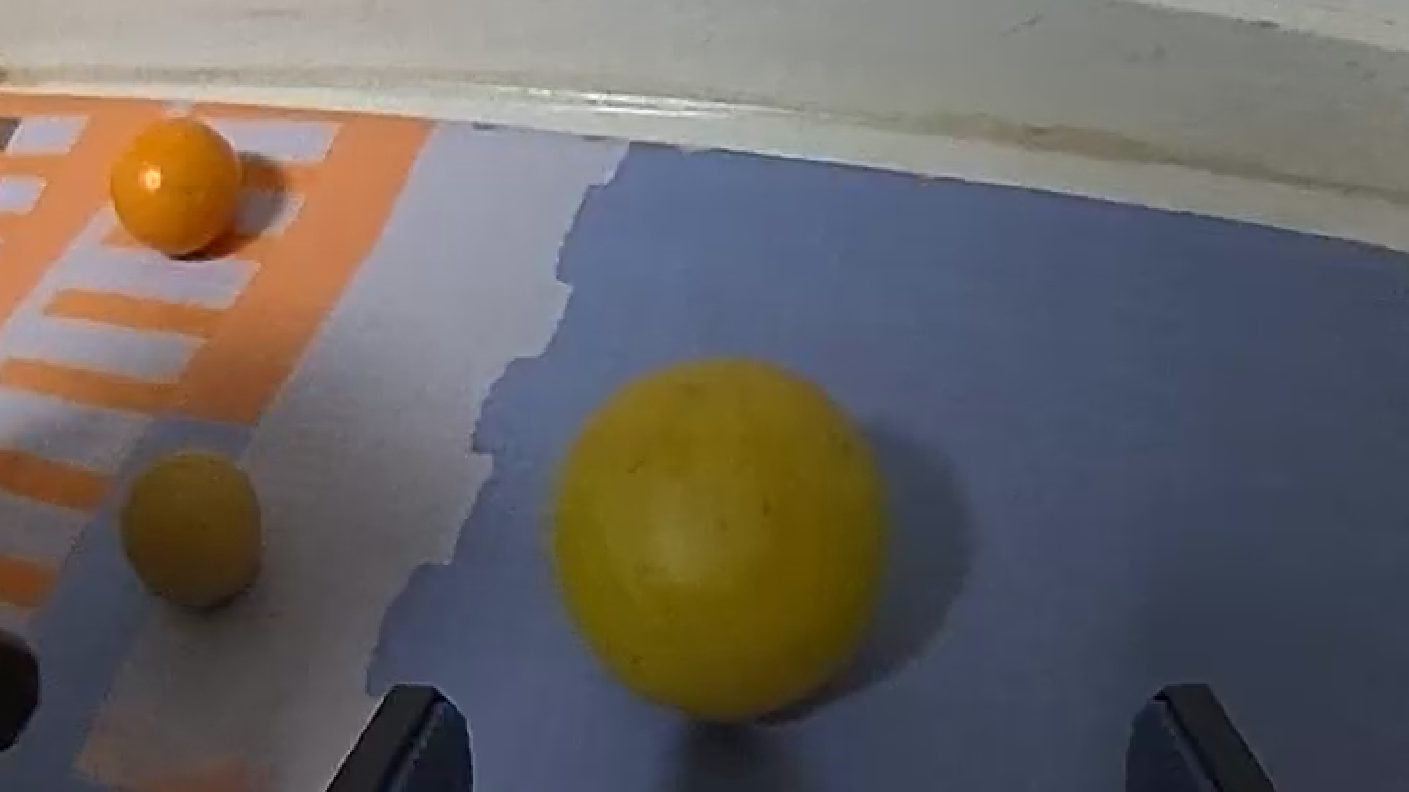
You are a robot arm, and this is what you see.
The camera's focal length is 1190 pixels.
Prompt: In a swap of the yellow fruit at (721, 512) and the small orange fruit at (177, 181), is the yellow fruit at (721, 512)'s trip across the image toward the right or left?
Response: left

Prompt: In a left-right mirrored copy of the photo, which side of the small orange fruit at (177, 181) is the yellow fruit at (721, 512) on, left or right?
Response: left

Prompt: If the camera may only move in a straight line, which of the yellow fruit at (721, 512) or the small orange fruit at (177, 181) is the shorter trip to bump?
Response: the yellow fruit

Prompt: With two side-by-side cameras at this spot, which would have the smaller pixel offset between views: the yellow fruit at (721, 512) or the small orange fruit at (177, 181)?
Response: the small orange fruit

